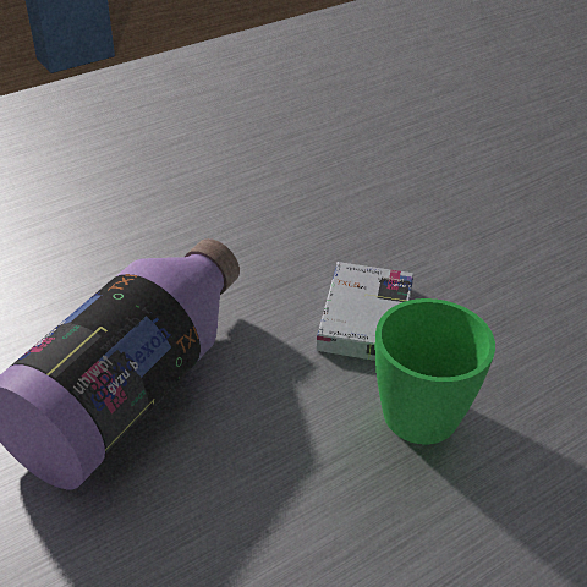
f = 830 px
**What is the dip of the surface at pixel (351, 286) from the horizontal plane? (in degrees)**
0°

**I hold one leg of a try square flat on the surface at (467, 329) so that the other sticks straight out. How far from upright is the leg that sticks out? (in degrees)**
85°

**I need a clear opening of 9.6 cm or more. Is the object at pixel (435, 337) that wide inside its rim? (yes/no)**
no

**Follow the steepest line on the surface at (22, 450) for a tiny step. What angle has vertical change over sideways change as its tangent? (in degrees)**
90°

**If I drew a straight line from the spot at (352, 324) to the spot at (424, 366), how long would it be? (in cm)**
4.8 cm

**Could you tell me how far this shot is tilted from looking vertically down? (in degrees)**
49°

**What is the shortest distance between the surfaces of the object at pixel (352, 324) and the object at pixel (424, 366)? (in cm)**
1.3 cm

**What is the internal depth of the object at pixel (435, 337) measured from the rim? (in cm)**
5.3 cm

